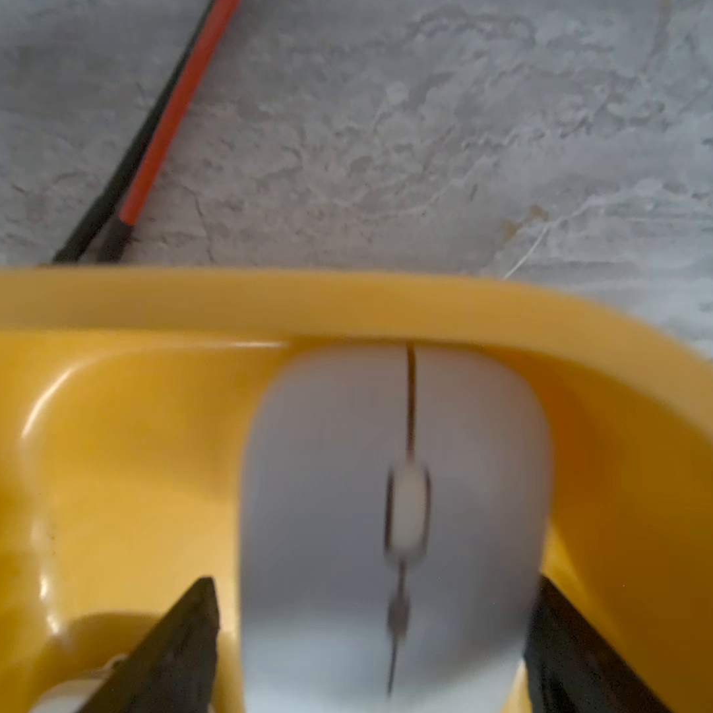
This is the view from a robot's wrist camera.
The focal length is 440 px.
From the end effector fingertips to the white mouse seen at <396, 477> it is 4.1 cm.
